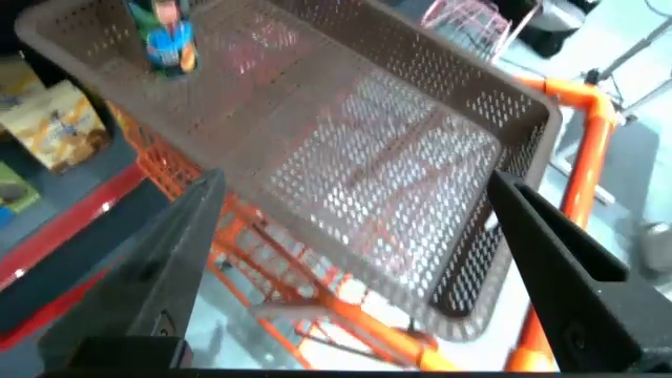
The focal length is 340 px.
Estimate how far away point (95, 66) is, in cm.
42.8
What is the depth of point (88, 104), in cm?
57.7
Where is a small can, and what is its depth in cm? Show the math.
Pixel: (160, 16)
Edge pixels: (142, 39), (193, 31)
Size in the image = √((193 - 142)² + (39 - 31)²) = 52 px
Actual size ≈ 5.6 cm
Distance from the camera = focal length × actual size / size in the image = 340 × 5.6 / 52 = 36.6 cm
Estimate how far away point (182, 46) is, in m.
0.406
